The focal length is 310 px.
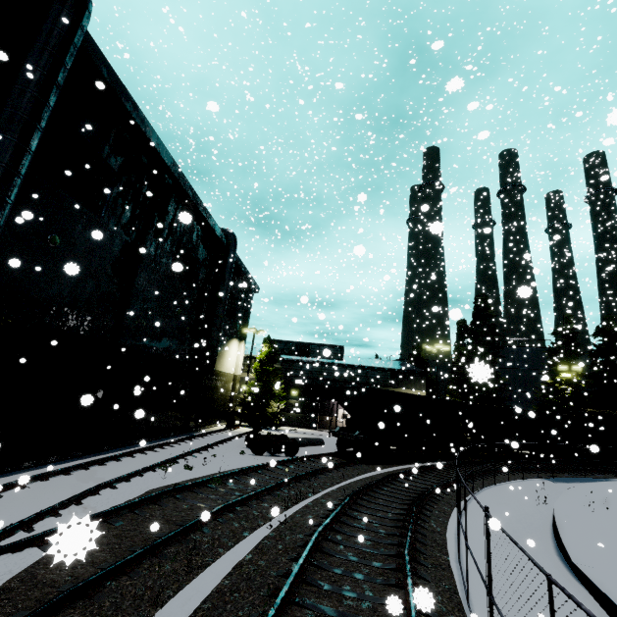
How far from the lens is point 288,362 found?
38146 mm

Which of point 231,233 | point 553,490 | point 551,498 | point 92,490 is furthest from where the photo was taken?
point 231,233

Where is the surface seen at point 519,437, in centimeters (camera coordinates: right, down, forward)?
(1866, 1137, 2770)

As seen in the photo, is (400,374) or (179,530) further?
(400,374)

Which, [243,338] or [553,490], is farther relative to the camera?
[243,338]

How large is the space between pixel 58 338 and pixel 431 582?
14.8 meters

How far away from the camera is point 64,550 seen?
1108 mm

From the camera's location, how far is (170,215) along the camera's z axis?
785 inches

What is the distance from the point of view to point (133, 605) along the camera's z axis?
499 cm

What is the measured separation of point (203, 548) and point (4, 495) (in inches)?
229

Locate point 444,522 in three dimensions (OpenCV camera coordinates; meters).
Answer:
(4.51, 7.07, 10.38)

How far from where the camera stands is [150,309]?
61.4 feet

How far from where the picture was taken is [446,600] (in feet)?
19.7

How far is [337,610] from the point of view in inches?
208

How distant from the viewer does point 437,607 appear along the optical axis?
572 cm

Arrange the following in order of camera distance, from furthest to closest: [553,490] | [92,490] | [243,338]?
[243,338], [553,490], [92,490]

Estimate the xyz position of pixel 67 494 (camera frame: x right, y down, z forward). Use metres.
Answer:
(-6.69, 5.16, 8.77)

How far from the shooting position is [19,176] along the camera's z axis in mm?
8888

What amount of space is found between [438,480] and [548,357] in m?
32.2

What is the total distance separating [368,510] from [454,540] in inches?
104

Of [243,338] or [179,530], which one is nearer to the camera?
[179,530]

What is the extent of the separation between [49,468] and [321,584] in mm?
9786

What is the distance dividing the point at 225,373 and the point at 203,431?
47.0 feet
